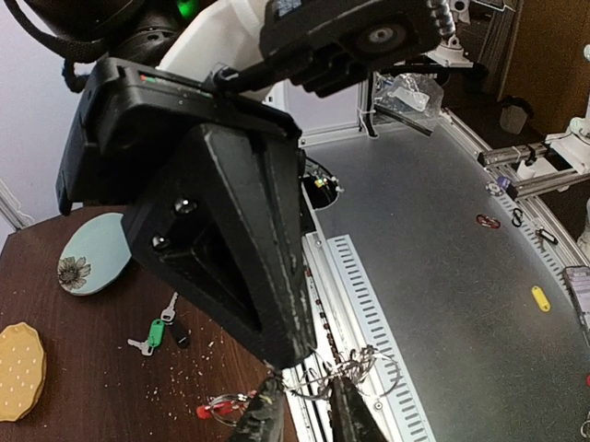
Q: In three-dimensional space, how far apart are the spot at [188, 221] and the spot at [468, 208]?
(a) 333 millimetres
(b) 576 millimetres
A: b
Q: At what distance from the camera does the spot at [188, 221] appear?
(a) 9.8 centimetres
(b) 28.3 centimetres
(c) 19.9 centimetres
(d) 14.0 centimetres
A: a
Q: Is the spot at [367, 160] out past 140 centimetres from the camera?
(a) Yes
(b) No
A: b
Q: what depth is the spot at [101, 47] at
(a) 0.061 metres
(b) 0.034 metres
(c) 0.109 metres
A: c
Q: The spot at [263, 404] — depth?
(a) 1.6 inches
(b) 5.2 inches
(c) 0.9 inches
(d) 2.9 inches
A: d
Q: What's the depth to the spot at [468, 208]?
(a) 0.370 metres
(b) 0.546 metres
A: b
